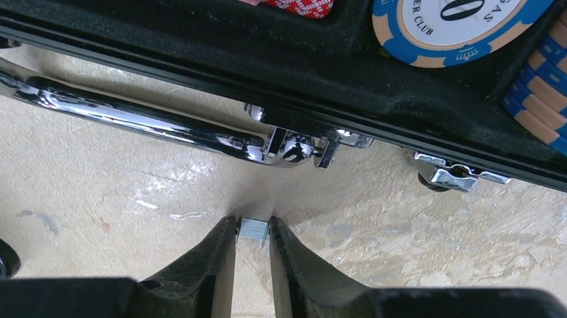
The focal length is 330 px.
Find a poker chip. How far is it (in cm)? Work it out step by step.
Pixel: (437, 34)
Endpoints: (376, 33), (521, 33)
Apparent span = 521 − 376 = 145 px
Physical span ≈ 3.4 cm
Depth = focal length × physical span / apparent span = 330 × 3.4 / 145 = 7.7 cm
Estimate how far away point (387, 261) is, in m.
0.161
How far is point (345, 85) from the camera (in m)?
0.071
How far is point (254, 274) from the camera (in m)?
0.171
